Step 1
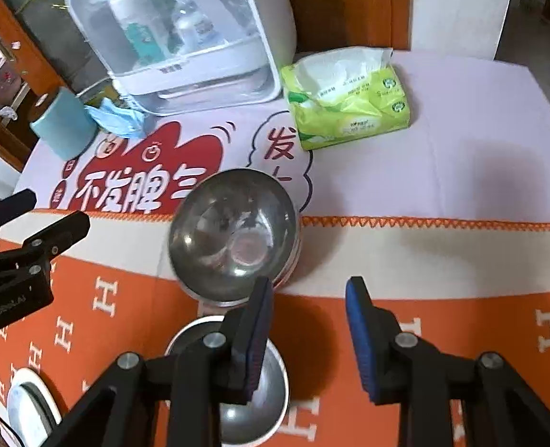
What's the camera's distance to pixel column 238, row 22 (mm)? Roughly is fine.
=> Roughly 266 mm.
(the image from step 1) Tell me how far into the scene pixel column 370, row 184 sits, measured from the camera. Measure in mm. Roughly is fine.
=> About 295 mm.
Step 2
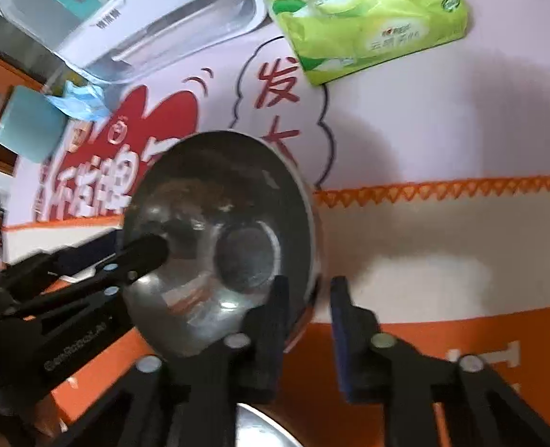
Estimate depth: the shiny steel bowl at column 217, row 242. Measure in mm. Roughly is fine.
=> 180 mm.
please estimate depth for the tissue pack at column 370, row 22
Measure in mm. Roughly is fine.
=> About 140 mm from the camera.
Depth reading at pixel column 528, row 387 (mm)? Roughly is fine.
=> Maybe 104 mm.
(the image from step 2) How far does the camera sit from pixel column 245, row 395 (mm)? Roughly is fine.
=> Roughly 70 mm.
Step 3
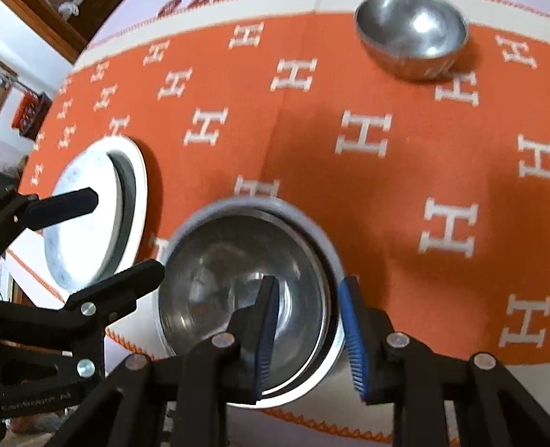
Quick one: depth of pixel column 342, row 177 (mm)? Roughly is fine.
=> Depth: 243 mm.
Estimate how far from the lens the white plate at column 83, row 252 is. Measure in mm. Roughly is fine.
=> I'd estimate 314 mm.
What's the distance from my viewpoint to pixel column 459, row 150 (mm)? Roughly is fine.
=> 212 mm, roughly.
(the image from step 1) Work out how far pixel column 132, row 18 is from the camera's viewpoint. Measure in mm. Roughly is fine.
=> Approximately 286 mm.
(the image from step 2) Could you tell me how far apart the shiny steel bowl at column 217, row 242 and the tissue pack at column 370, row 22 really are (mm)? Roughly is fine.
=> Around 167 mm.
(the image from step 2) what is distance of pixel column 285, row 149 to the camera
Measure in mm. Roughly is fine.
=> The depth is 200 mm.
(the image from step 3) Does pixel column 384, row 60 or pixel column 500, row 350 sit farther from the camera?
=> Farther: pixel column 384, row 60
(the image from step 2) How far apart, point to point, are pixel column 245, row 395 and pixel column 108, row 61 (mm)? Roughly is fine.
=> Just about 367 mm.
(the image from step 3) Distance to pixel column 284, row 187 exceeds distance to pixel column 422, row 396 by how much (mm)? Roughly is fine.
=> Estimated 206 mm.
